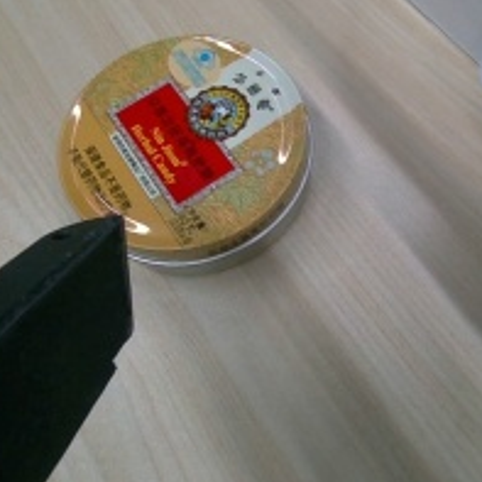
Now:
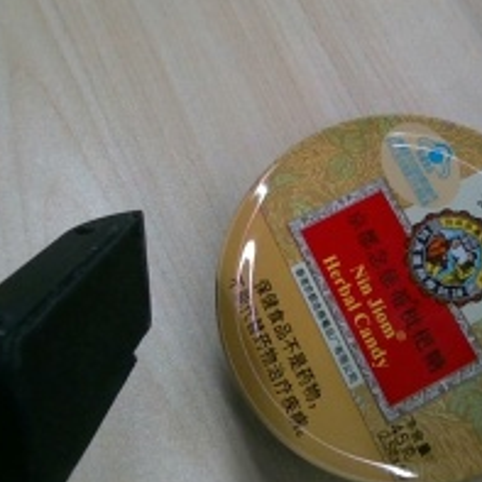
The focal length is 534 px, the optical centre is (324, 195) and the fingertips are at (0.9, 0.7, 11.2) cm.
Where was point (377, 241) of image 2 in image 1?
[167, 112]
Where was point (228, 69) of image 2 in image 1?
[77, 44]
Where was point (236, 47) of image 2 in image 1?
[82, 30]
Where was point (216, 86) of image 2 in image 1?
[69, 57]
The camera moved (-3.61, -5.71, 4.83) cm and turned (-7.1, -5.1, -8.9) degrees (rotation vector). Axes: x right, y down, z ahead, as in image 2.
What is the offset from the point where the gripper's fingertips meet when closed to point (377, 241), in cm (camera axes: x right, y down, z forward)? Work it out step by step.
Same point in image 1: (167, 112)
Lens distortion: small
With the camera's turn undone = (167, 112) rotated by (7.1, 5.1, 8.9) degrees = (233, 25)
Disparity in y = 25 − 241 = -216 px
Pixels from centre = 25 − 195 = -170 px
Depth = (focal length × move down − pixels from centre × move ahead) / disparity = (534 × (-5.71) − (-170) × 4.83) / (-216) = (-3049.14 − (-821.1)) / (-216) = -2228.04 / (-216) = 10.3 cm
Right of the camera = (x − centre x) × depth / focal length = (377 − 324) × 10.3 / 534 = 1.0 cm
Down from the camera = (y − centre y) × depth / focal length = (241 − 195) × 10.3 / 534 = 0.9 cm
From the fingertips = (right, down, depth) − fingertips = (1.0, 0.9, 10.3) − (0.9, 0.7, 11.2) = (0.1, 0.2, -0.9) cm
Is that point where the fingertips would close? yes
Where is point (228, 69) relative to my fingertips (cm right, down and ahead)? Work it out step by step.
Same point in image 1: (77, 44)
Lens distortion: small
With the camera's turn undone = (77, 44) rotated by (7.1, 5.1, 8.9) degrees = (154, -57)
Disparity in y = -57 − 69 = -126 px
Pixels from centre = -57 − 195 = -252 px
Depth = (focal length × move down − pixels from centre × move ahead) / disparity = (534 × (-5.71) − (-252) × 4.83) / (-126) = (-3049.14 − (-1217.16)) / (-126) = -1831.98 / (-126) = 14.5 cm
Right of the camera = (x − centre x) × depth / focal length = (228 − 324) × 14.5 / 534 = -2.6 cm
Down from the camera = (y − centre y) × depth / focal length = (69 − 195) × 14.5 / 534 = -3.4 cm
From the fingertips = (right, down, depth) − fingertips = (-2.6, -3.4, 14.5) − (0.9, 0.7, 11.2) = (-3.5, -4.1, 3.3) cm
Is that point where the fingertips would close? no
